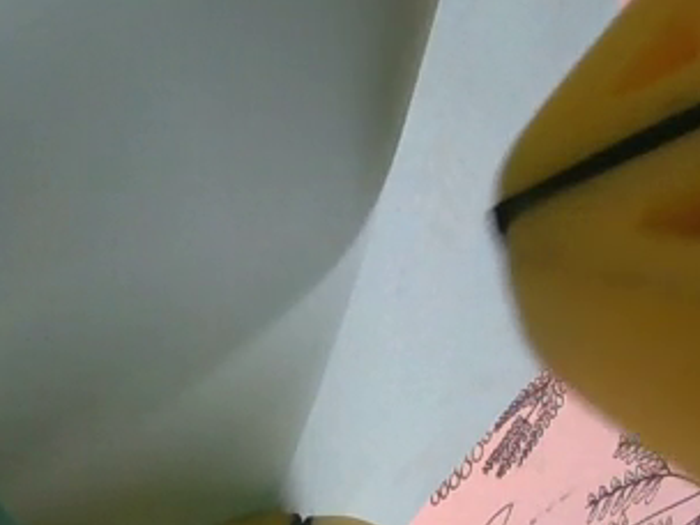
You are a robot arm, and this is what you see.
[request] How far back from the lens is point 355,196 in meters?
[reply] 0.090
[request] Please identify which of point 298,28 and point 528,44 is nearest the camera.
[reply] point 298,28
[request] the depth at point 344,353 in meters?
[reply] 0.095
[request] Find the distance between point 330,480 and the camera. Give it in meters.
[reply] 0.098
[request] Between point 344,353 and point 330,480, how far is it in meters?
[reply] 0.014
[request] What distance separates point 226,459 from the camera in meters?
[reply] 0.086
